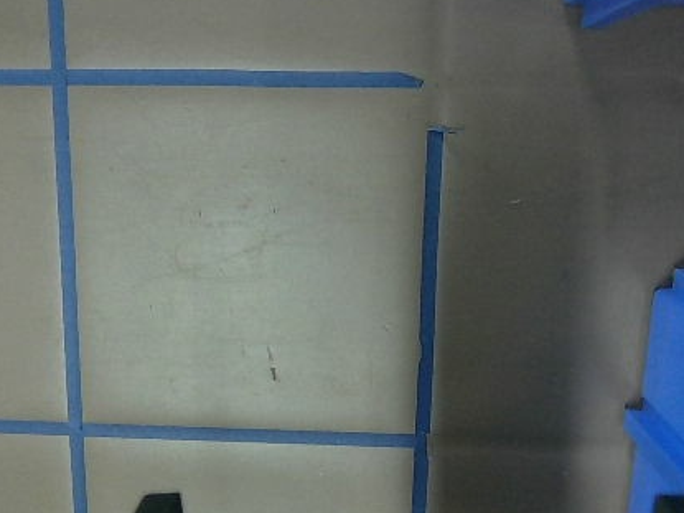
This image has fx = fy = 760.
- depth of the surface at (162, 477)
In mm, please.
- About 531 mm
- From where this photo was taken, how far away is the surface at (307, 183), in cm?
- About 49.0 cm
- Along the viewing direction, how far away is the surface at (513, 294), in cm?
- About 49.4 cm
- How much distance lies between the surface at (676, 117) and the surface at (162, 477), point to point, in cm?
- About 41.3 cm
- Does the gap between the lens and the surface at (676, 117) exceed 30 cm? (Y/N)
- Y
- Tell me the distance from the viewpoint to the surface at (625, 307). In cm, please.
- About 49.1 cm
